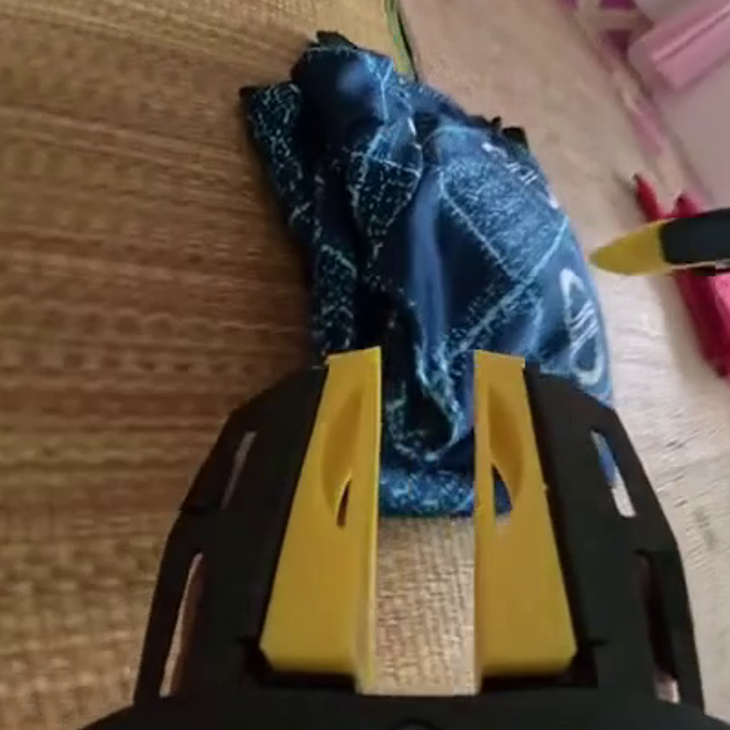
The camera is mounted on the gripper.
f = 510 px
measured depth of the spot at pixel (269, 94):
34.9 cm
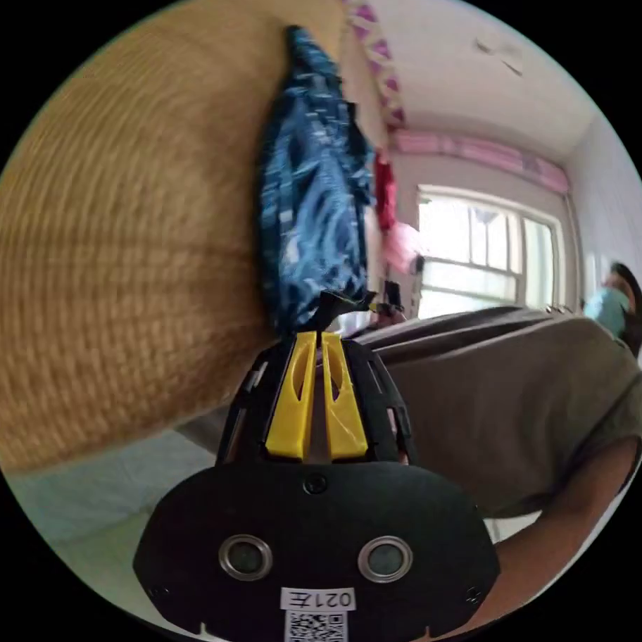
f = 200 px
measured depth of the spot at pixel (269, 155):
16.4 cm
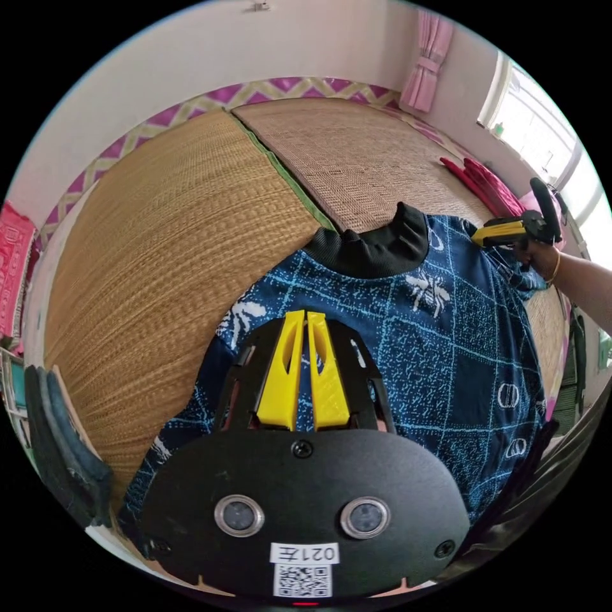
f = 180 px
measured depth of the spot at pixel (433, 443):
14.6 cm
